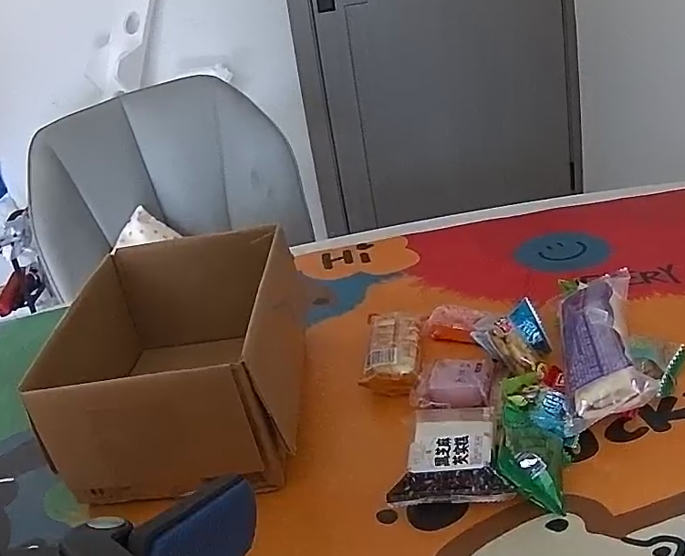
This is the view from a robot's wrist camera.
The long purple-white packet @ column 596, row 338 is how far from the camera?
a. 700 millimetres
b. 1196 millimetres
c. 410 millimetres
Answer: c.
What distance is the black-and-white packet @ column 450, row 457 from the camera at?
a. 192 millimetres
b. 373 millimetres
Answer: b.
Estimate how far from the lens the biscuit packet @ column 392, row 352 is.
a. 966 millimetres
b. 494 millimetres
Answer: b.
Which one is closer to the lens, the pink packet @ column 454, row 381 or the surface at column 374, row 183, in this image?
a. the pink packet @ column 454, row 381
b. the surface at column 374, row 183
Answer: a.
